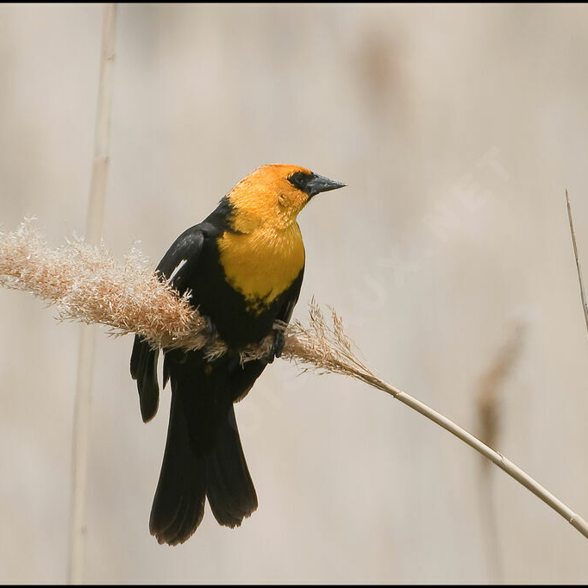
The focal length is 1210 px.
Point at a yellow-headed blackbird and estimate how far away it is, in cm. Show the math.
Pixel: (242, 316)
Endpoints: (173, 544), (268, 165)
Size in pixels = √((268 - 173)² + (544 - 165)²) = 391 px
Physical size ≈ 24.8 cm
Depth = focal length · physical size / size in pixels = 1210 · 24.8 / 391 = 76.7 cm
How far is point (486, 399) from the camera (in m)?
0.780
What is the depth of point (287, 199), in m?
0.786
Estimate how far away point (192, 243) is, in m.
0.757
